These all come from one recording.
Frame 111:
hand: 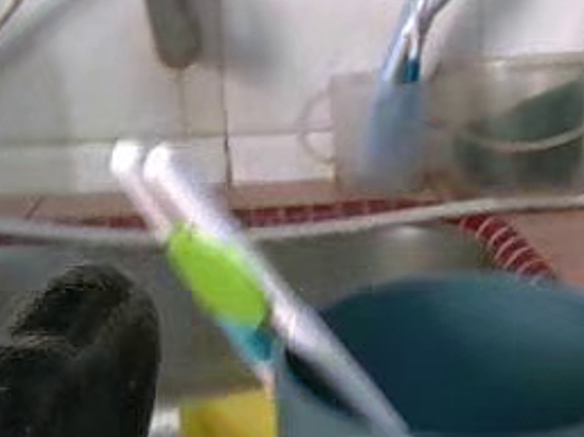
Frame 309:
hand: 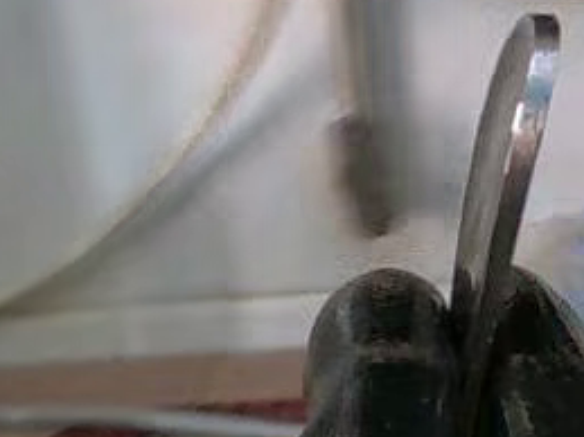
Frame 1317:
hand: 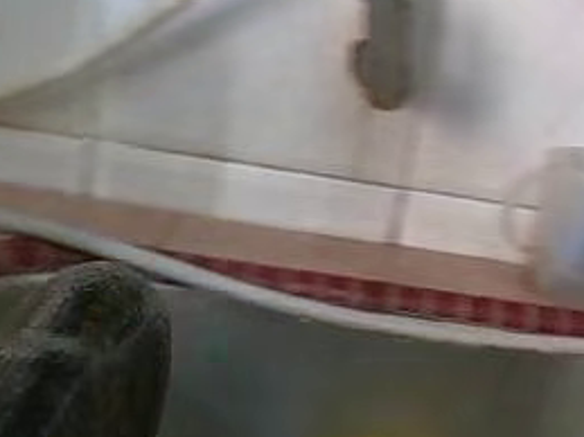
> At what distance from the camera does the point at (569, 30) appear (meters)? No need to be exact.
Depth: 0.51 metres.
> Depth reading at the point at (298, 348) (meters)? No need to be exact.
It's about 0.48 metres away.
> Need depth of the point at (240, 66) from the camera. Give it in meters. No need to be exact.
0.53 metres, roughly.
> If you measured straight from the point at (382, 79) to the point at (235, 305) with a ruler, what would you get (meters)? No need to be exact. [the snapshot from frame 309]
Approximately 0.17 metres.
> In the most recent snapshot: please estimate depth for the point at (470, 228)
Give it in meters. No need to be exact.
Close to 0.55 metres.
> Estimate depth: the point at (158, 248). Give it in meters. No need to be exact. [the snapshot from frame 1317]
0.50 metres, roughly.
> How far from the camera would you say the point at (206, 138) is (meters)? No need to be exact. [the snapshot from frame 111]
The point at (206, 138) sits about 0.67 metres away.
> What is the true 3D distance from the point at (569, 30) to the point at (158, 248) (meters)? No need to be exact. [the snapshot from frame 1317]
approx 0.26 metres
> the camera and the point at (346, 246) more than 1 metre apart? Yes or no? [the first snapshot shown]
no
